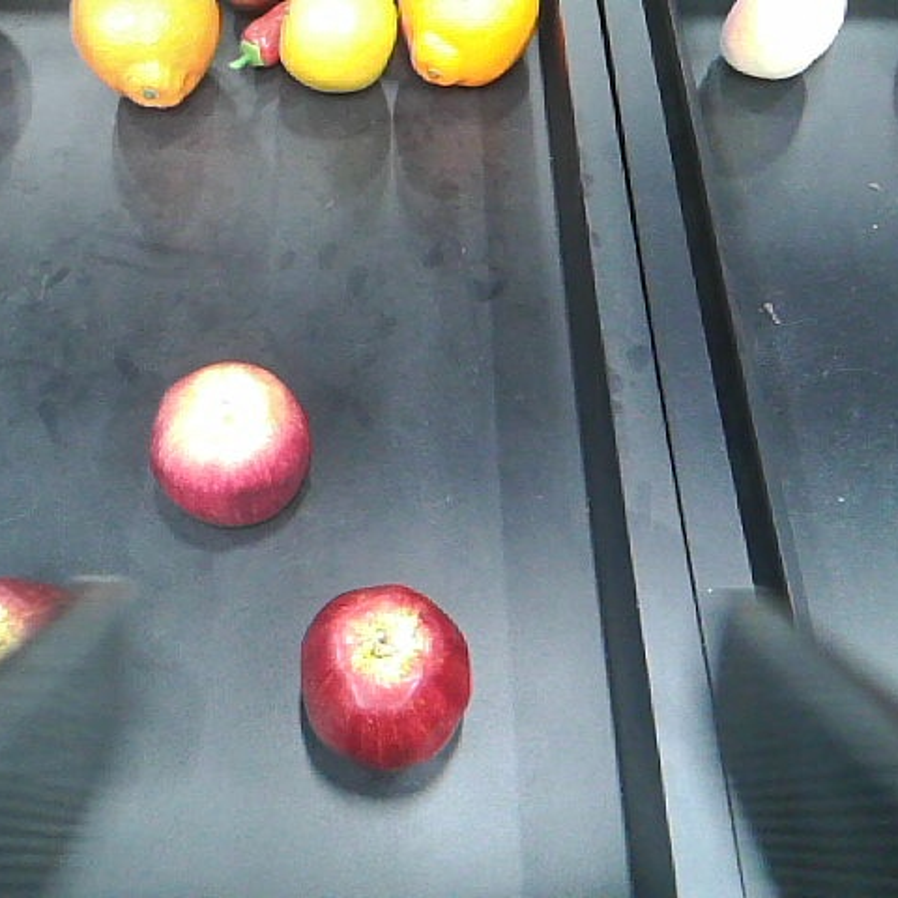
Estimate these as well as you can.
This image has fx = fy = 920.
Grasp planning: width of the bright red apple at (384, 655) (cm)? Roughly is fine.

7 cm

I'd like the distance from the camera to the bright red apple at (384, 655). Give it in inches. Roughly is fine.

15 in

